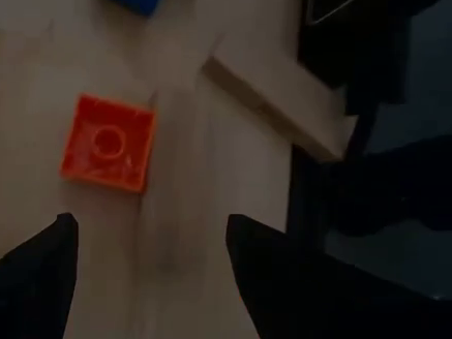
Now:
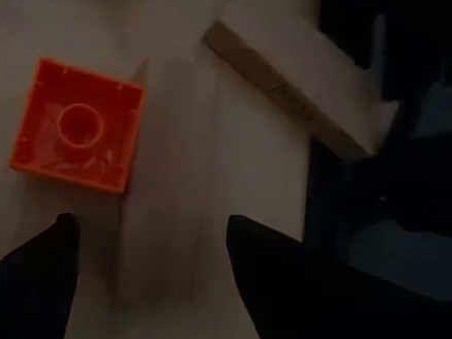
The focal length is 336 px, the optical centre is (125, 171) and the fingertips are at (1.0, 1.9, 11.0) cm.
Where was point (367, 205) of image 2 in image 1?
[341, 201]
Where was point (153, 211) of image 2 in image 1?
[164, 205]
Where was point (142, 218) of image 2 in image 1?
[155, 211]
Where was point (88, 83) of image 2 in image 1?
[115, 109]
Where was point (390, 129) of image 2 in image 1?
[350, 139]
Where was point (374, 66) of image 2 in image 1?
[341, 87]
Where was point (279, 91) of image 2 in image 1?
[263, 109]
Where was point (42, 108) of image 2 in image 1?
[83, 126]
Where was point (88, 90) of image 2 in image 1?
[115, 114]
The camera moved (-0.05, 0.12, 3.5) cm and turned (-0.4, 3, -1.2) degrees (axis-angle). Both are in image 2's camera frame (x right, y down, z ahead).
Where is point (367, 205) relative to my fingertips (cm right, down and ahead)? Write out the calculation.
Match in image 1: (341, 201)
Lens distortion: small
Corrected for the turn = (341, 201) rotated by (0.4, -3, 1.2) degrees = (316, 202)
Disparity in x = 316 - 367 = -51 px
Pixels from centre = 316 - 125 = 191 px
Depth = (focal length · move right - pixels from centre · move ahead) / disparity = (336 · (-0.05) - 191 · 3.5) / (-51) = (-16.8 - 668.5) / (-51) = -685.3 / (-51) = 13.4 cm
Right of the camera ≈ 9.8 cm
Down from the camera ≈ 1.4 cm
From the fingertips = (right, down, depth) - fingertips = (9.8, 1.4, 13.4) - (1.0, 1.9, 11.0) = (8.8, -0.5, 2.4) cm
Between the fingers? no
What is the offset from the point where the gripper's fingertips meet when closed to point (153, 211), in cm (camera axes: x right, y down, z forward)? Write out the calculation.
Match in image 1: (164, 205)
Lens distortion: small
Corrected for the turn = (164, 205) rotated by (0.4, -3, 1.2) degrees = (146, 203)
Disparity in y = 203 - 211 = -8 px, too small to triangulate
Depth by eye ≈ 11.3 cm
Right of the camera = (x - centre x) · depth / focal length = (153 - 125) · 11.3 / 336 = 0.9 cm
Down from the camera = (y - centre y) · depth / focal length = (211 - 171) · 11.3 / 336 = 1.3 cm
From the fingertips = (right, down, depth) - fingertips = (0.9, 1.3, 11.3) - (1.0, 1.9, 11.0) = (-0.1, -0.6, 0.3) cm
Between the fingers? maybe
